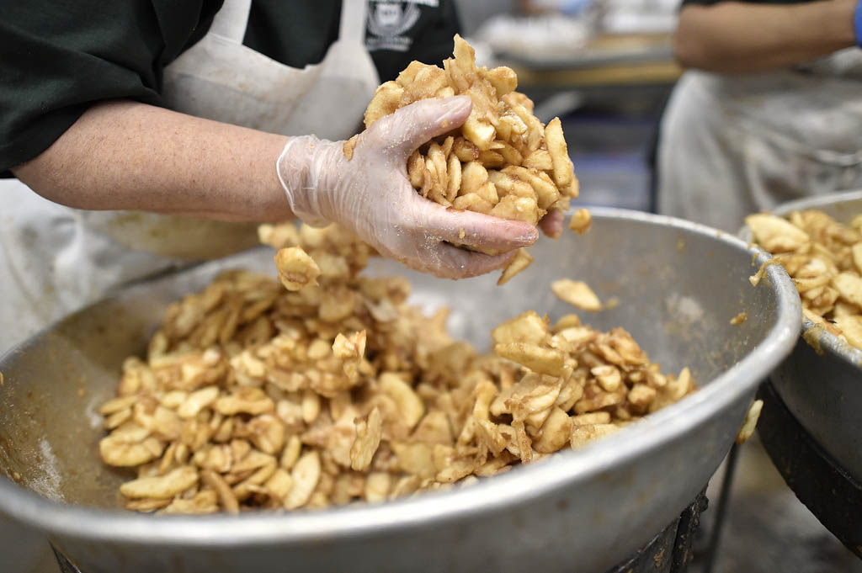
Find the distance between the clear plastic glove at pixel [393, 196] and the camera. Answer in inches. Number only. 21.6
